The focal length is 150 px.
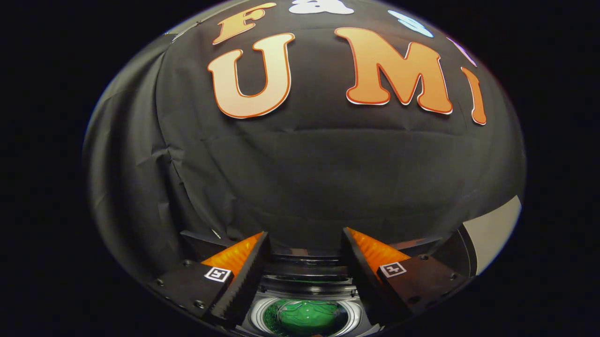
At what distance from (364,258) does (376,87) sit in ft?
1.324

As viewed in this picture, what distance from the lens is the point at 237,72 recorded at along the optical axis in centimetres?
32.9

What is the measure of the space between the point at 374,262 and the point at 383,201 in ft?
1.518

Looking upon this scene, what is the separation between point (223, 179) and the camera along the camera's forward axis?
575mm

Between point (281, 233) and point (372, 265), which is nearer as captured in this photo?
point (372, 265)

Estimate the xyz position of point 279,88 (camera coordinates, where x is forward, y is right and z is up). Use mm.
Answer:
(347, -67, 259)

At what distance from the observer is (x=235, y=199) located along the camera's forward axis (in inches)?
24.82

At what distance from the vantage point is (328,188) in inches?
19.53

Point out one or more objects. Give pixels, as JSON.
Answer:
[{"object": "washing machine", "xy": [304, 285]}]

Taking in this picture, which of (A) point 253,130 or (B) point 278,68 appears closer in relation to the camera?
(B) point 278,68

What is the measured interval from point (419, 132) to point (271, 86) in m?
0.448

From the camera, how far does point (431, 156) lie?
0.348 meters

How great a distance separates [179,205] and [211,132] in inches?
15.85

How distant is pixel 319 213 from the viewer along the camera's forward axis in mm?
561

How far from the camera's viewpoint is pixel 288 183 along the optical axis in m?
0.520

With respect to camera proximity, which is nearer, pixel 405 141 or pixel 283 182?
pixel 405 141

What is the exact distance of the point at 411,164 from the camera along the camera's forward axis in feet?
1.260

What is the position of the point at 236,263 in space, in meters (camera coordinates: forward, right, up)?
(0.081, -0.049, -0.077)
